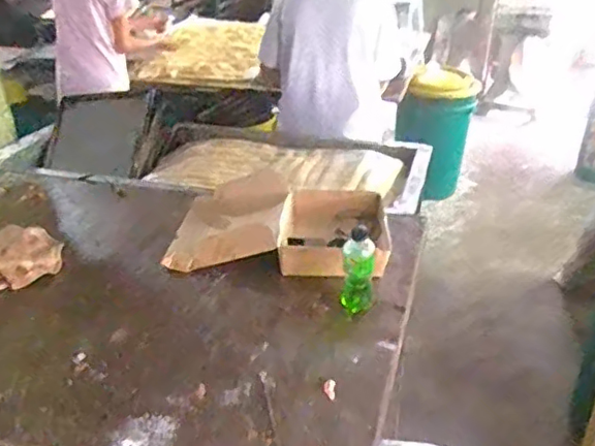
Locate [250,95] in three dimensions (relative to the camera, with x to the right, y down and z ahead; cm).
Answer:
(-20.8, -55.1, 276.0)

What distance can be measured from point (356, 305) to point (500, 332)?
63.11 inches

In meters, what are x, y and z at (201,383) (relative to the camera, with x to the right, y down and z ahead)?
(-0.162, 0.273, 1.008)

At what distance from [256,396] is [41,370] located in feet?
1.36

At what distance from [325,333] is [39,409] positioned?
0.51 m

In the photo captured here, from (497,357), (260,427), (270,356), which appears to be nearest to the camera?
(260,427)

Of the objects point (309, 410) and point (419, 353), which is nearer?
point (309, 410)

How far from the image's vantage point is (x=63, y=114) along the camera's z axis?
2.15 meters

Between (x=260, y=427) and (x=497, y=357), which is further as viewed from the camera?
(x=497, y=357)

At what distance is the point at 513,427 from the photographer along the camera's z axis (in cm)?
204.4

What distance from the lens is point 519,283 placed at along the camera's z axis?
2.71m

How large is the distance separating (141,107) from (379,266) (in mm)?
1364

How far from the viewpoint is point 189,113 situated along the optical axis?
2762mm

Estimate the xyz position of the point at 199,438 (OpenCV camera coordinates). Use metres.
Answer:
(-0.150, 0.331, 0.904)

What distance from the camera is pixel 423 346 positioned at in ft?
8.80

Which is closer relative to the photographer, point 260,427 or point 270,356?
point 260,427

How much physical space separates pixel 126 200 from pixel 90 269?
1.224ft

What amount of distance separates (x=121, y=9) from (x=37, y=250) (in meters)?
1.40

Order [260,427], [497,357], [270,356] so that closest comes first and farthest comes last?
[260,427]
[270,356]
[497,357]

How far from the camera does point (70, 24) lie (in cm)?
248.3

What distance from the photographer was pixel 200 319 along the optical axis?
1163 millimetres

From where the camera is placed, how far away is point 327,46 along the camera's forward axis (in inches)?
85.69

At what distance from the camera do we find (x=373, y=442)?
87.9 centimetres
